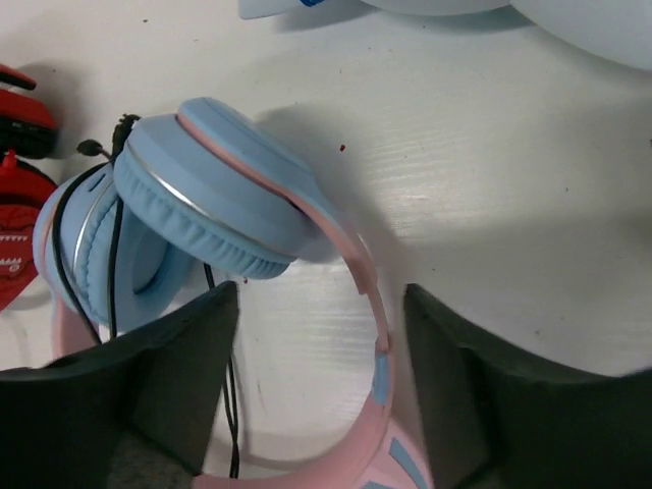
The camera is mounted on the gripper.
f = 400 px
Taking its longest dimension, the light blue ear cup located at [234, 224] measures about 7.8 cm.
The light blue ear cup located at [234, 224] has a width of 3.6 cm.
Judging by eye, the headphones located at [214, 193] are 14.7 cm from the camera.
A straight line from the headphones located at [214, 193] to the light blue ear cup located at [234, 224] would be 1.4 cm long.
